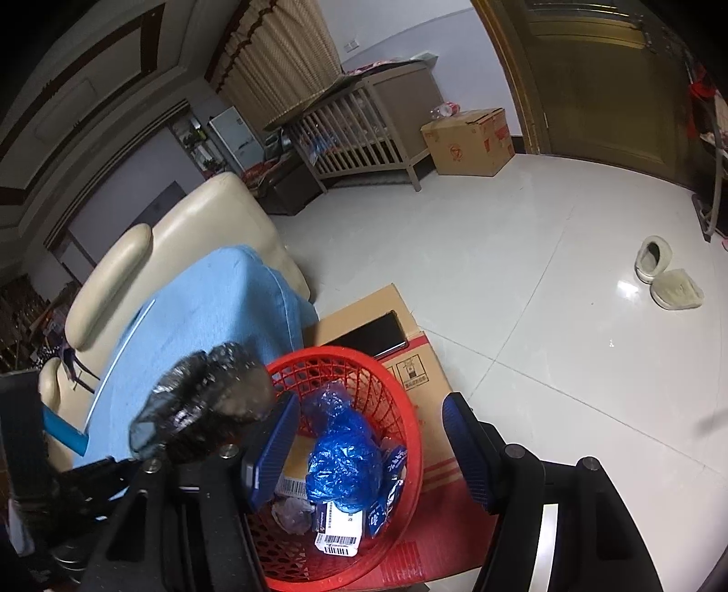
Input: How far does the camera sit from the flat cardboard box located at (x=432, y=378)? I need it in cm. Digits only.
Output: 35.9
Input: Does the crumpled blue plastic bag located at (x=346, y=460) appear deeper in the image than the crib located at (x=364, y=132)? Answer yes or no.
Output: no
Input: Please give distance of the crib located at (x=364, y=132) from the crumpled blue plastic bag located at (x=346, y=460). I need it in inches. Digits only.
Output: 75.4
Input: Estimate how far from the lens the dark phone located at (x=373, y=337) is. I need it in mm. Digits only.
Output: 436
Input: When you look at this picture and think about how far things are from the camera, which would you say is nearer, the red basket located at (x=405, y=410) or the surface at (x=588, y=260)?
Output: red basket located at (x=405, y=410)
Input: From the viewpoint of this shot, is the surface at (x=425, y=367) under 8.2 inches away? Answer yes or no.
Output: no
